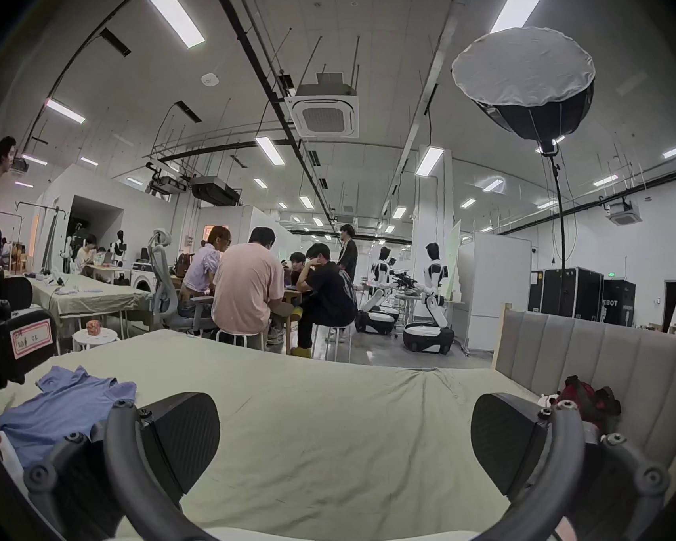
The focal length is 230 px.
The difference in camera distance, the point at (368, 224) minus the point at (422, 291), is 20.2 feet.
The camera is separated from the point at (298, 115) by 9.3 feet.
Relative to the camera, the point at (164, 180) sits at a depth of 17.1 feet.
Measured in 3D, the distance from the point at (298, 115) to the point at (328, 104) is 1.7 feet.
